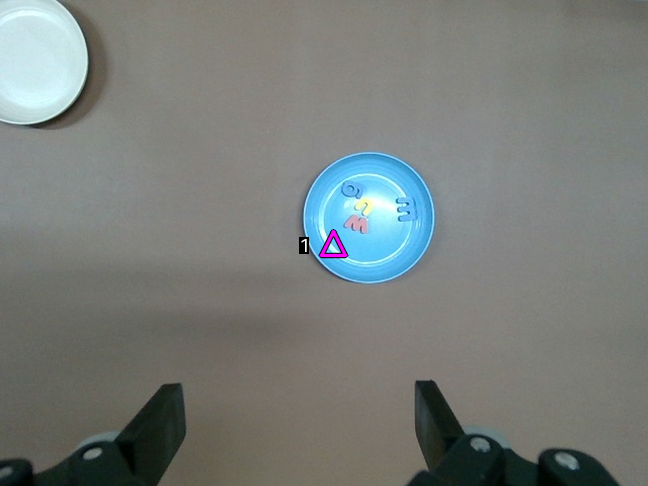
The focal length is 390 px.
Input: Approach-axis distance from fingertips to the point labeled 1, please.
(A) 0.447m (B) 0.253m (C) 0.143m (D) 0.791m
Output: A
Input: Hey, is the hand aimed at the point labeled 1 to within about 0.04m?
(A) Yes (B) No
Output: A
